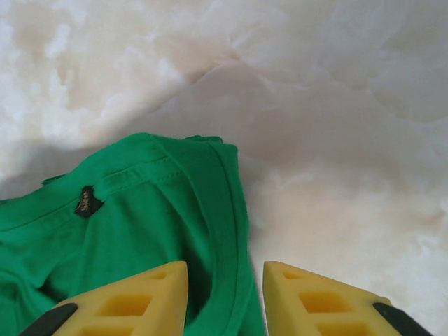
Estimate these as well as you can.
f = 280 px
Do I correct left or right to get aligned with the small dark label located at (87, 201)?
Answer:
Left
